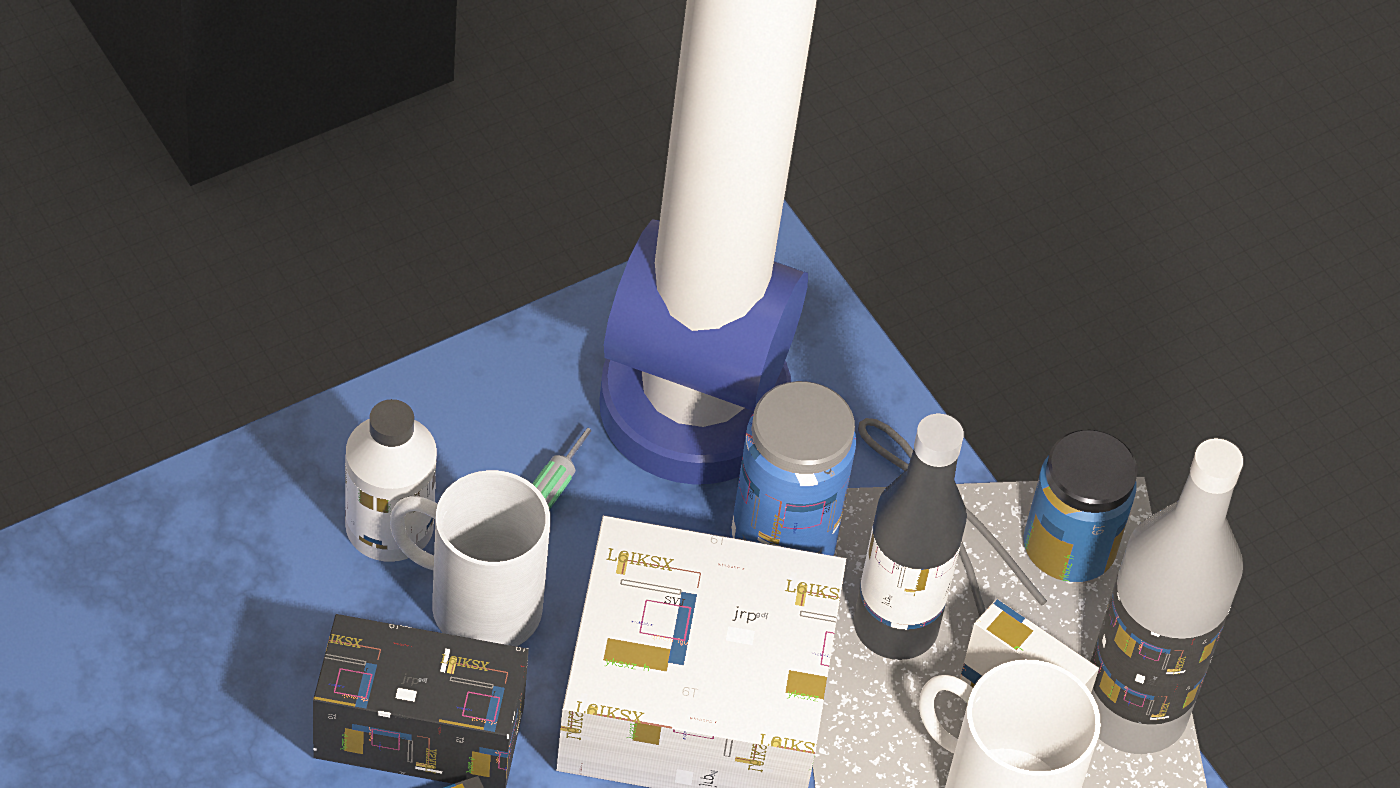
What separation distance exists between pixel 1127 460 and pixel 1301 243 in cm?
125.5

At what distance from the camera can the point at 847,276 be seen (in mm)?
3670

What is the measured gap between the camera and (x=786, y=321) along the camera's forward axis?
2.55 metres

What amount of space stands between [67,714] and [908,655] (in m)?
0.57

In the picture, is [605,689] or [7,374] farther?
[7,374]

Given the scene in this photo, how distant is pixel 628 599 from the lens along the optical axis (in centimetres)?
246.9

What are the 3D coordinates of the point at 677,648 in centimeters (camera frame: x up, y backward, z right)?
(-16.8, -245.0, -1.5)

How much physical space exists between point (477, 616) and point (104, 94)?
1.39 m

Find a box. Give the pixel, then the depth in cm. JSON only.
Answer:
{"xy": [699, 660], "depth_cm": 244.6}

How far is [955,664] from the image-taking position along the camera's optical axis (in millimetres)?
2557

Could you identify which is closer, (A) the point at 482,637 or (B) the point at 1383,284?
(A) the point at 482,637

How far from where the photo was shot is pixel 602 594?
8.102ft

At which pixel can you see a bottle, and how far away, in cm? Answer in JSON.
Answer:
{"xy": [1169, 609], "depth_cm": 238.0}

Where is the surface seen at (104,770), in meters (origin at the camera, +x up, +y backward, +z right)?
(-0.249, -2.458, -0.394)

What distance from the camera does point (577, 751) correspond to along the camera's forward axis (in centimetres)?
245.7

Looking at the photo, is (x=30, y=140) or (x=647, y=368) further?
(x=30, y=140)

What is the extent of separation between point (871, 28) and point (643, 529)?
57.29 inches

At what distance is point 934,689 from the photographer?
244.6 centimetres

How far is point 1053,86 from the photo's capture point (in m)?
3.83
